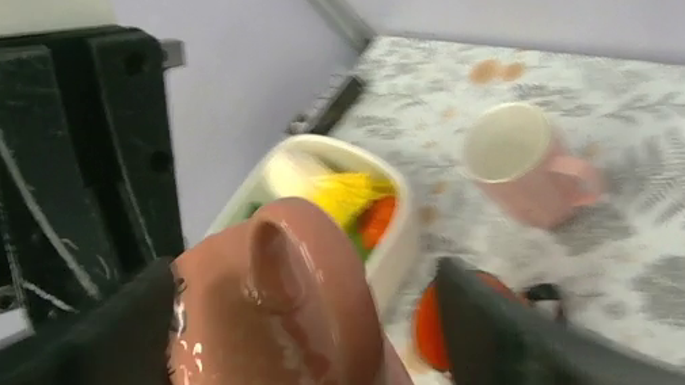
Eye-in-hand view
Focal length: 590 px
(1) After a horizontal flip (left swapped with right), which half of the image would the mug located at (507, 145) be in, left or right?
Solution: left
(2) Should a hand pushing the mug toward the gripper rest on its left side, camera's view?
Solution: no
